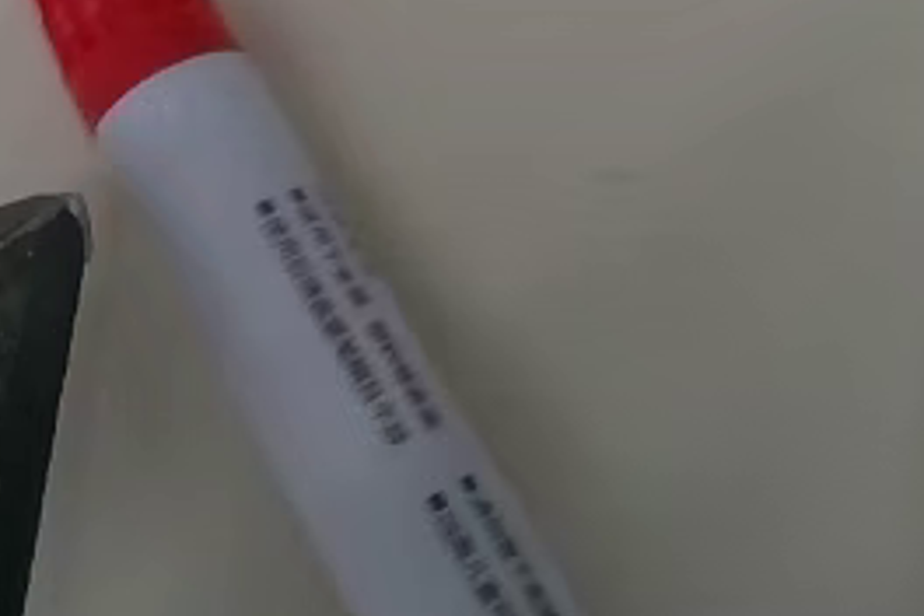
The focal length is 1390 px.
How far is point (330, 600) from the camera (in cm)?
10.2
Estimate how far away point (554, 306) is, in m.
0.113
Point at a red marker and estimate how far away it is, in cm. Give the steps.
Position in the image: (348, 428)
Opposite edges: (257, 428), (414, 337)
Apparent size = √((414 - 257)² + (428 - 337)²) = 181 px
Real size ≈ 1.3 cm
Depth = focal length × real size / apparent size = 1390 × 1.3 / 181 = 10.0 cm
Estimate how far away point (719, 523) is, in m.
0.105
